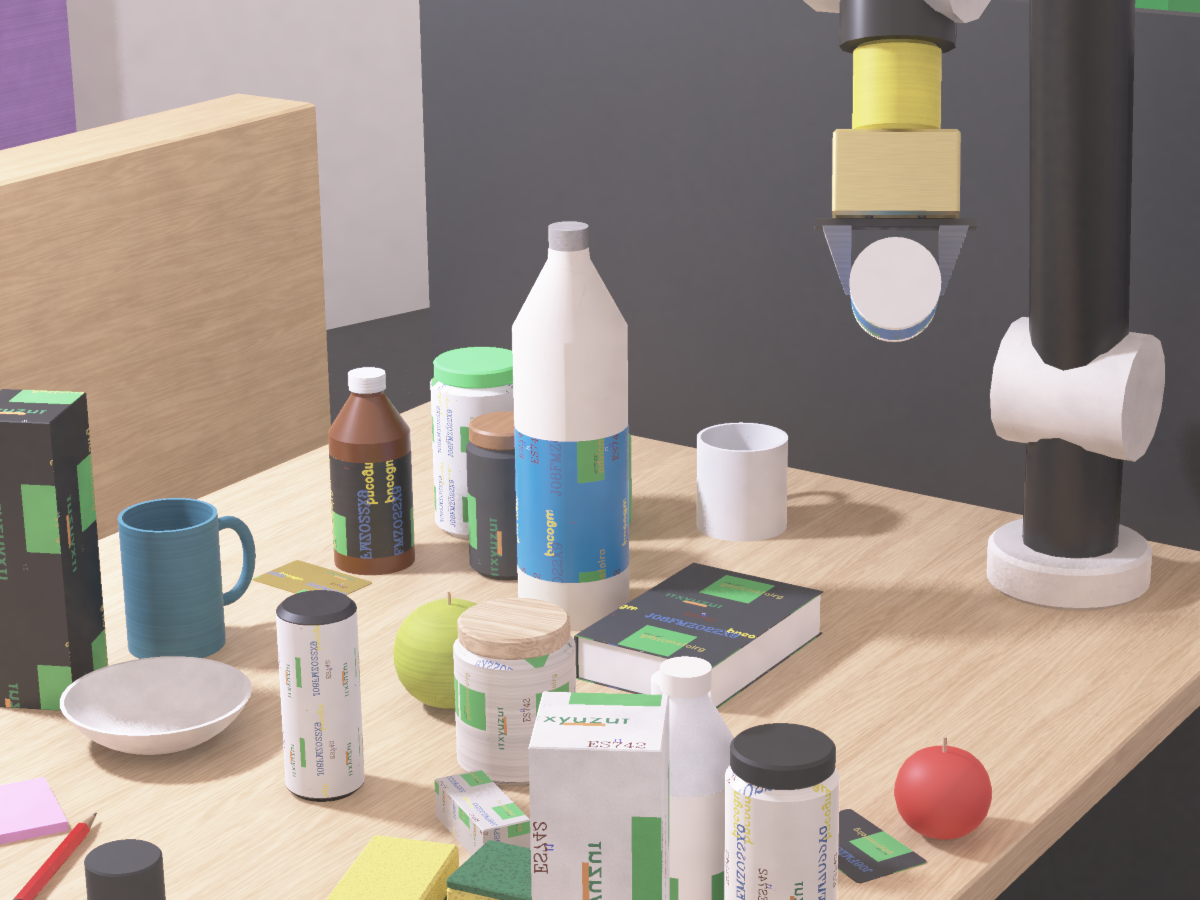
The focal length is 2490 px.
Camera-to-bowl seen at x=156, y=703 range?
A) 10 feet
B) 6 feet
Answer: B
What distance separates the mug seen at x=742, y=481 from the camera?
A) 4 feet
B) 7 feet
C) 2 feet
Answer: B
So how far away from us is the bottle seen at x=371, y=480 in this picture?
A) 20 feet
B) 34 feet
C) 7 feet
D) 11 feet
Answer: C
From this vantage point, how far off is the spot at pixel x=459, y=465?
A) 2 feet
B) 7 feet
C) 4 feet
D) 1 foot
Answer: B
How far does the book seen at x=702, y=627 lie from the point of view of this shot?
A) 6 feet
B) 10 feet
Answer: A
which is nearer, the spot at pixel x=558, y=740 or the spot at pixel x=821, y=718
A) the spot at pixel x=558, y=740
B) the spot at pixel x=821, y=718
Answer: A
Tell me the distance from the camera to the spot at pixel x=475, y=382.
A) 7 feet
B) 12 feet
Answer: A
